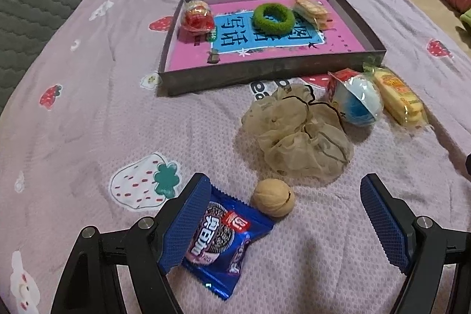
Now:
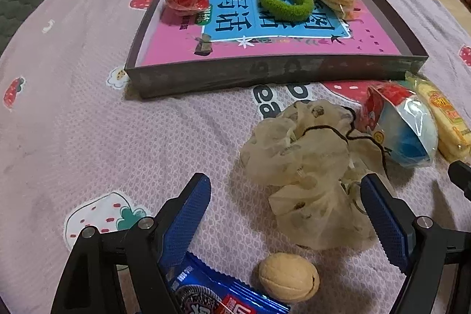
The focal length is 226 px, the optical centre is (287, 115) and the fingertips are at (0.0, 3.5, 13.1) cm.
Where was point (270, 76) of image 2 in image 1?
[262, 74]
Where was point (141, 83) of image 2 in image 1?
[170, 83]
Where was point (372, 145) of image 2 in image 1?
[329, 110]
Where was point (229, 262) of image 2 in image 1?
[234, 192]
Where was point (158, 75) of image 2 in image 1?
[183, 77]
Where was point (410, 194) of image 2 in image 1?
[366, 147]
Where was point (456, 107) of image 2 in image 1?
[412, 87]
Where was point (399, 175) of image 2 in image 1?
[357, 134]
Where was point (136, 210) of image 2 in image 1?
[170, 164]
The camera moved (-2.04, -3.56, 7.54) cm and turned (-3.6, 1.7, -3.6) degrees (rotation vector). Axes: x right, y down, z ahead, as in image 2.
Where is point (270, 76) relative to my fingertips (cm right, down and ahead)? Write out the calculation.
In image 1: (262, 74)
Lens distortion: small
With the camera's turn undone = (262, 74) rotated by (3.6, -1.7, 3.6) degrees = (258, 57)
Parallax in y = 57 - 76 = -19 px
Pixels from centre = 57 - 115 = -58 px
Depth = (focal length * move down - pixels from centre * move ahead) / parallax = (226 * (-3.56) - (-58) * 7.54) / (-19) = (-804.56 - (-437.32)) / (-19) = -367.24 / (-19) = 19.3 cm
Right of the camera = (x - centre x) * depth / focal length = (270 - 287) * 19.3 / 226 = -1.5 cm
Down from the camera = (y - centre y) * depth / focal length = (76 - 115) * 19.3 / 226 = -3.3 cm
Offset = (right, down, depth) - fingertips = (-1.5, -3.3, 19.3) - (0.0, 3.5, 13.1) = (-1.5, -6.8, 6.2) cm
If I closed now, would that point be between the fingertips? no
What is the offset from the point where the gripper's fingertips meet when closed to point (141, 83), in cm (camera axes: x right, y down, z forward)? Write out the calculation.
In image 1: (170, 83)
Lens distortion: too large to triangulate
Estimated depth: about 16.2 cm
Right of the camera: about -12.4 cm
Down from the camera: about -2.8 cm
Offset = (right, down, depth) - fingertips = (-12.4, -2.8, 16.2) - (0.0, 3.5, 13.1) = (-12.4, -6.3, 3.1) cm
If I closed now, would that point be between the fingertips? no
